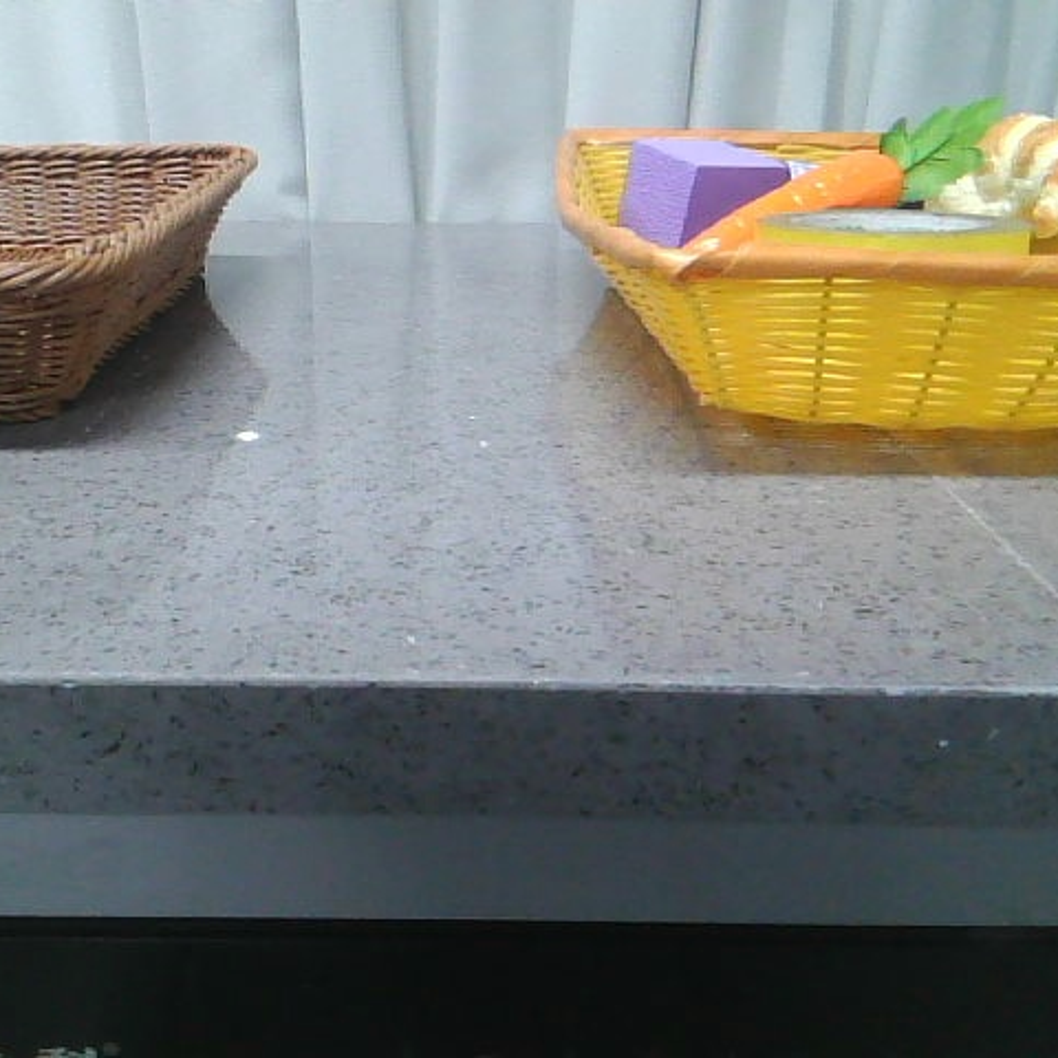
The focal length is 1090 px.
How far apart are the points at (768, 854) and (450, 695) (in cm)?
10.8
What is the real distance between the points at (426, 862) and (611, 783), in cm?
6.5
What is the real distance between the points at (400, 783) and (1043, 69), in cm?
83.9
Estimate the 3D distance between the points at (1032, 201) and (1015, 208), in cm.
1.6
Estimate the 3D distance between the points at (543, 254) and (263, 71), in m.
0.25
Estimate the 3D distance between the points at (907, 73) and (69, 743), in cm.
77.5
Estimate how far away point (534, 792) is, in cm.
26.2
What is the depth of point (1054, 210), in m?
0.55
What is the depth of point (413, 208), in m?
0.84
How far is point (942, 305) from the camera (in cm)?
33.2
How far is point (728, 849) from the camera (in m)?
0.29
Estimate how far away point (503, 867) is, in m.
0.30
